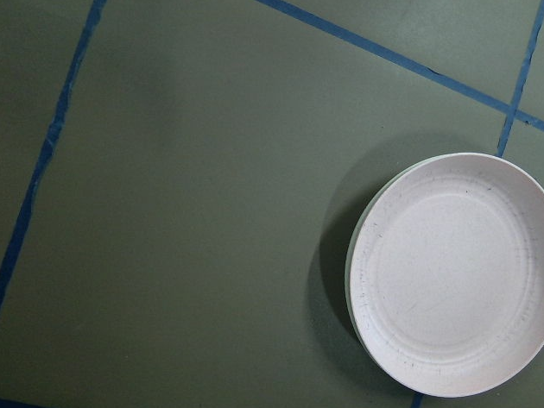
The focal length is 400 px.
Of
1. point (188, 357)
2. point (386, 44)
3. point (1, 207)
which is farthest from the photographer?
point (386, 44)

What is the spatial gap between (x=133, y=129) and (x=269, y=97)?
0.399 feet

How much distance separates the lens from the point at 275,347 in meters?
0.37

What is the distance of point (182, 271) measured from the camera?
0.35 m

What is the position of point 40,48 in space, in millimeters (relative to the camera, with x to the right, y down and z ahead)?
(-186, -125, 322)

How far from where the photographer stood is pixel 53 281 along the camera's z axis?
0.33 metres

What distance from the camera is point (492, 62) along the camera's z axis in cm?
40.8

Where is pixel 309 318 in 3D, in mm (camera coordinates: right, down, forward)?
(35, 108, 379)

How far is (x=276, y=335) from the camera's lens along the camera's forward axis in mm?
373

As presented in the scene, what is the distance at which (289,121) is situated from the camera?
1.204ft

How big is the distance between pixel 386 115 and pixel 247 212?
6.44 inches

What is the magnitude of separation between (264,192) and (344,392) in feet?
0.69

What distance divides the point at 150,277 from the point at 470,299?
1.026ft

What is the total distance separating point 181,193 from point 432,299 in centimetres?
26.3

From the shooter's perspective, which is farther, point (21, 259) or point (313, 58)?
point (313, 58)

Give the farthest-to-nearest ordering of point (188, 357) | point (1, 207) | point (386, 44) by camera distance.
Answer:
1. point (386, 44)
2. point (188, 357)
3. point (1, 207)

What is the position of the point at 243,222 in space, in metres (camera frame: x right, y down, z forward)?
(-0.025, 0.017, 0.362)

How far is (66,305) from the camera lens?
33.4 cm

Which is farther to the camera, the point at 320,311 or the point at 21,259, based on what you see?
the point at 320,311

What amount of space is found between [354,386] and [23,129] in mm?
373

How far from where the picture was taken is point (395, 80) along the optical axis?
0.39 meters

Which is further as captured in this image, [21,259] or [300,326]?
[300,326]

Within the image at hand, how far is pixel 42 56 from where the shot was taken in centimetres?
32.3
